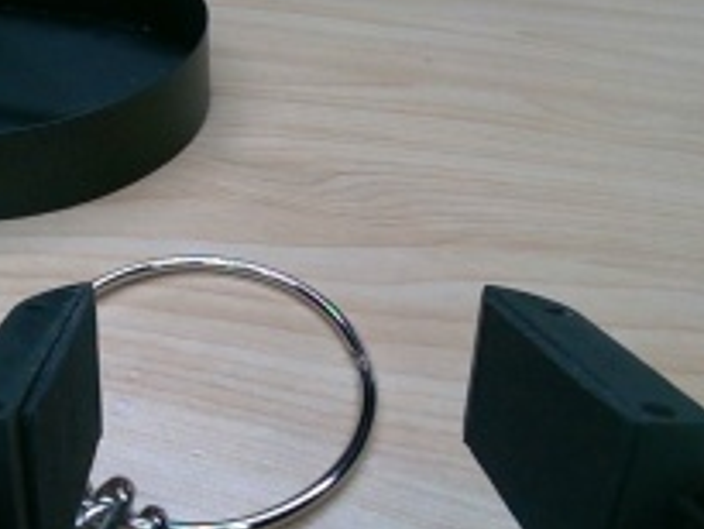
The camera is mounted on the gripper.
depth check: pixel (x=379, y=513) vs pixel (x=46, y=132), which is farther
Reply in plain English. Given pixel (x=379, y=513) and pixel (x=46, y=132), the farther one from the lens is pixel (x=46, y=132).
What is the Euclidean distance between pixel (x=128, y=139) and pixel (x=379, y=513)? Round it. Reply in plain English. As the crow flies, pixel (x=128, y=139) to pixel (x=379, y=513) is 14 centimetres.
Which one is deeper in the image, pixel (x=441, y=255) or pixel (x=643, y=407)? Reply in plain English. Comparing how far pixel (x=643, y=407) and pixel (x=441, y=255) are from the camera, the farther is pixel (x=441, y=255).
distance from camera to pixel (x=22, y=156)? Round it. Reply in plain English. Along the camera's viewing axis, pixel (x=22, y=156) is 21 centimetres out.
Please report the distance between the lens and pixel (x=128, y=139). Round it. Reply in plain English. Looking through the camera, pixel (x=128, y=139) is about 23 centimetres away.
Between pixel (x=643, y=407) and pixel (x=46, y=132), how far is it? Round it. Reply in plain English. Pixel (x=46, y=132) and pixel (x=643, y=407) sit about 18 centimetres from each other.
